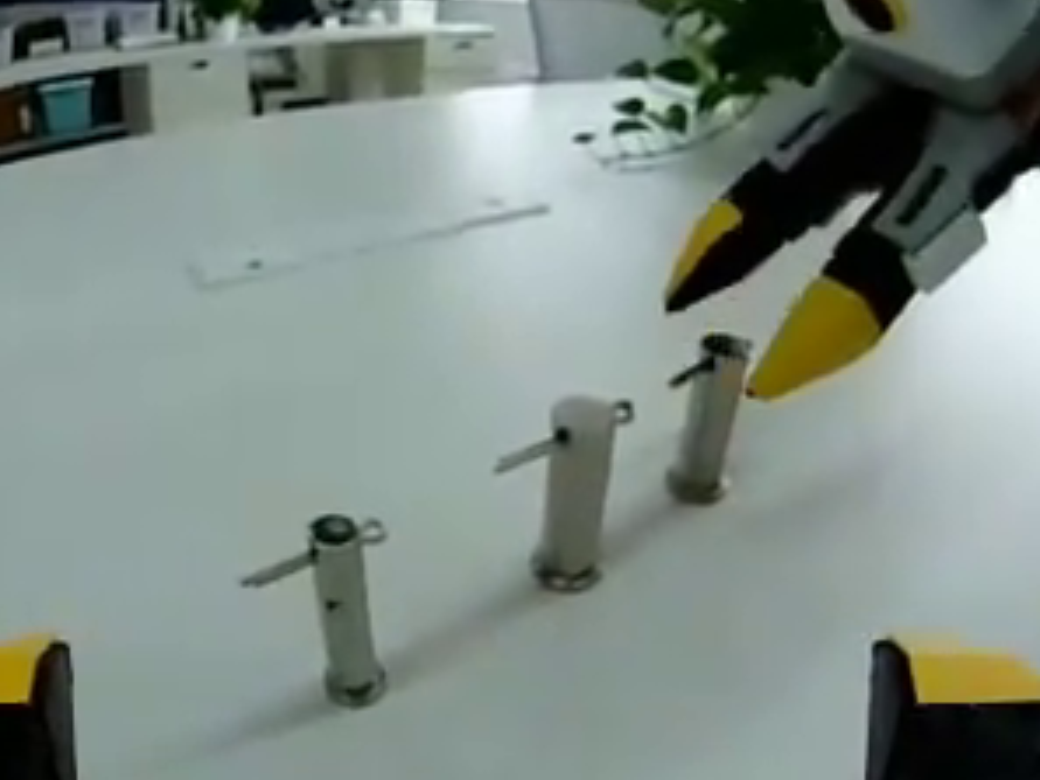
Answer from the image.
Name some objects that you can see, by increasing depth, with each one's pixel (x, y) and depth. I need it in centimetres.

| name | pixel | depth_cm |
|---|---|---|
| white cabinet | [211, 85] | 268.9 |
| blue storage bin | [68, 106] | 397.2 |
| white storage bin | [85, 26] | 421.0 |
| white storage bin | [138, 22] | 439.7 |

